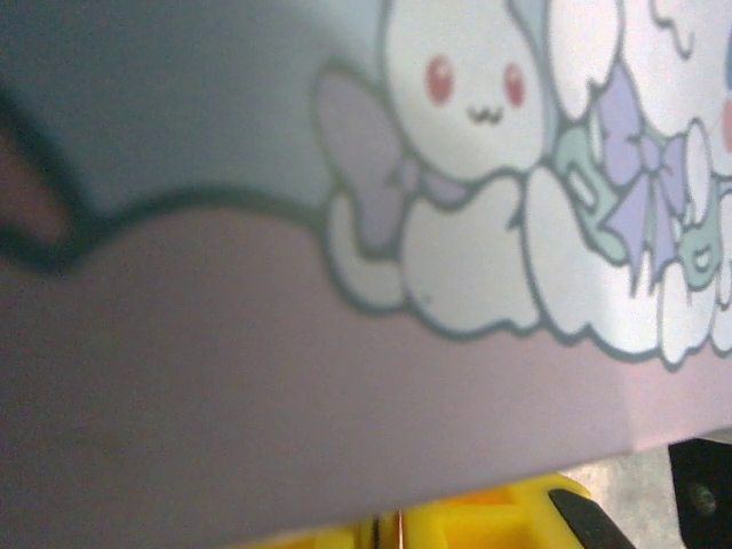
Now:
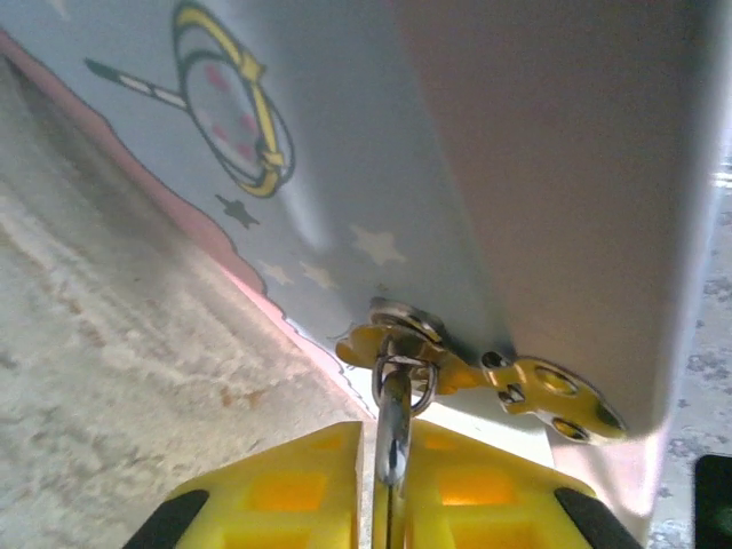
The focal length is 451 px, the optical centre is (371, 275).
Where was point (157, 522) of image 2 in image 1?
on the gripper
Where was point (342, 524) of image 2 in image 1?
moved
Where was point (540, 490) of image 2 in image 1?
on the gripper
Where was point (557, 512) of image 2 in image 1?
on the gripper
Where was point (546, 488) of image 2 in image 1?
on the gripper
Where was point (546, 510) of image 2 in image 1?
on the gripper
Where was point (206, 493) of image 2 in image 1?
on the gripper
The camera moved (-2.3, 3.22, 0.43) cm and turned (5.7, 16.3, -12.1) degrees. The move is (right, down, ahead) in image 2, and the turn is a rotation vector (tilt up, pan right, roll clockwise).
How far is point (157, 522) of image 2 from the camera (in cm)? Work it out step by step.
Match in image 1: it moves with the camera, so can't triangulate
Depth ≈ 5.6 cm
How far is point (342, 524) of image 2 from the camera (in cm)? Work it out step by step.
Match in image 1: it moved, so can't triangulate
Depth ≈ 5.5 cm
